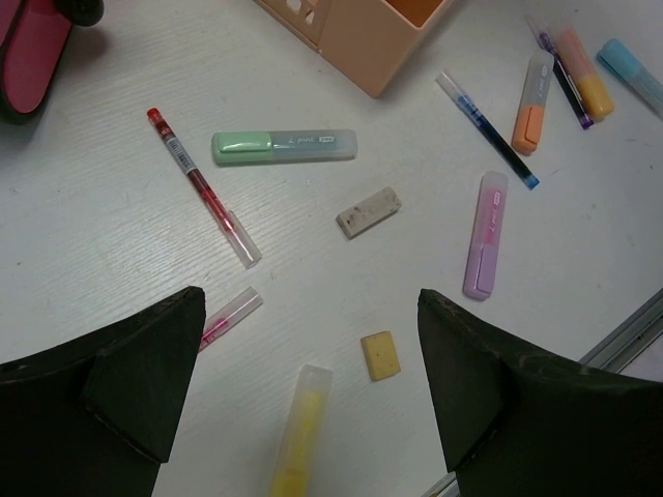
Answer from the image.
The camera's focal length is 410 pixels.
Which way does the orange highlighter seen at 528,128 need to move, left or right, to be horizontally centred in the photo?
Left

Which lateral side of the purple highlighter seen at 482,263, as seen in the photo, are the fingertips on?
Left

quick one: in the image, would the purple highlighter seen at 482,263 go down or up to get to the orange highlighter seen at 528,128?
Up

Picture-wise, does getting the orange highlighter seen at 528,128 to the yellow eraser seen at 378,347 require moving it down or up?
Down

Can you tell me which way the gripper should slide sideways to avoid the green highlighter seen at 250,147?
Right

